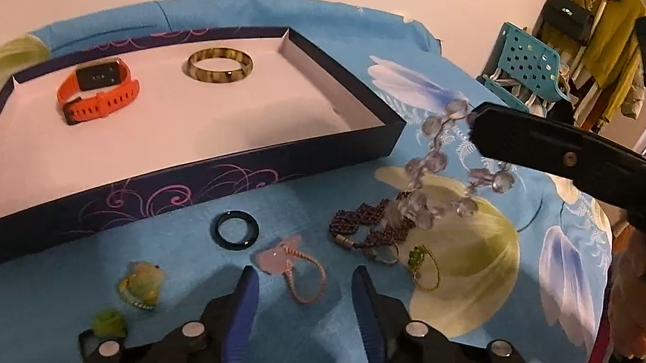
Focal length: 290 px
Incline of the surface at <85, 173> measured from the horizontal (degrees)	0°
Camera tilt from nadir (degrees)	46°
